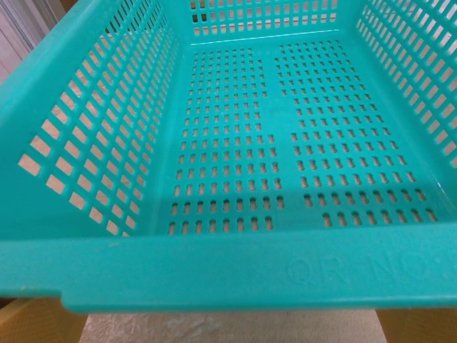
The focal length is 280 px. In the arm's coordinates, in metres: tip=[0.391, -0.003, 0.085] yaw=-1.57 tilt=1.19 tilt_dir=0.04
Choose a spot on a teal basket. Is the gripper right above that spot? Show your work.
Teal basket: pixel (207, 153)
Spot straight below the gripper: (240, 324)
Offset right in the image ~ -0.024 m
Offset up in the image ~ 0.123 m
Image right, in the arm's axes = (cos(yaw), sin(yaw)) = (cos(-1.57), sin(-1.57)) = (0.001, -1.000)
Image up, in the arm's axes = (-sin(yaw), cos(yaw)) = (1.000, 0.001)
Move = offset right * image right + offset up * image up = -0.024 * (0.001, -1.000) + 0.123 * (1.000, 0.001) = (0.123, 0.024) m
Target = tip + move = (0.391, -0.003) + (0.123, 0.024) = (0.514, 0.021) m
Length of the move = sqrt(0.123**2 + 0.024**2) = 0.125 m
Lined up (within 0.02 m)? 0.125 >= 0.02, so no
